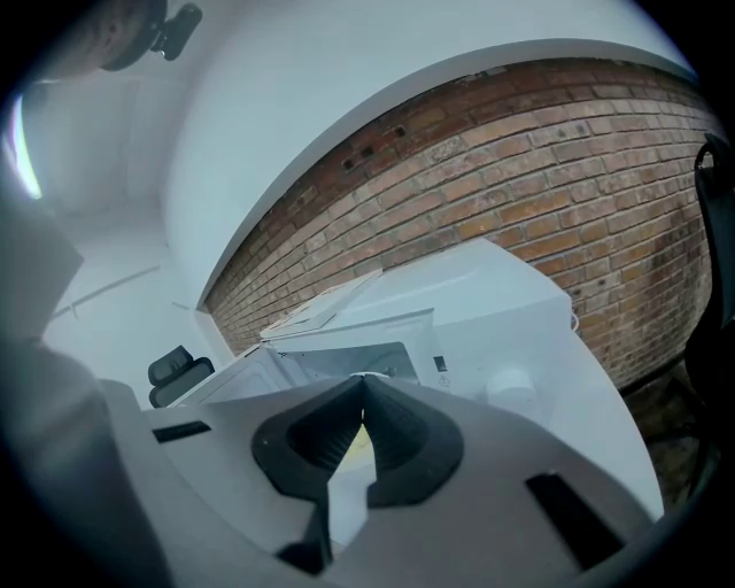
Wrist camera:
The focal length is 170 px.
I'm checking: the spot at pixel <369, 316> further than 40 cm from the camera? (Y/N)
N

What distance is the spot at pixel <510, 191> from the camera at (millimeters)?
Depth: 352 mm.

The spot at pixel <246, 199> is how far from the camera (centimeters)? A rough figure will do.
The camera is 55 cm from the spot at pixel <246, 199>.

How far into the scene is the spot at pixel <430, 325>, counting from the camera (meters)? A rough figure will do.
Approximately 0.15 m.

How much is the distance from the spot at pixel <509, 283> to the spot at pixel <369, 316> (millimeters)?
Roughly 141 mm.

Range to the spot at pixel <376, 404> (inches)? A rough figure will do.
Close to 3 in.

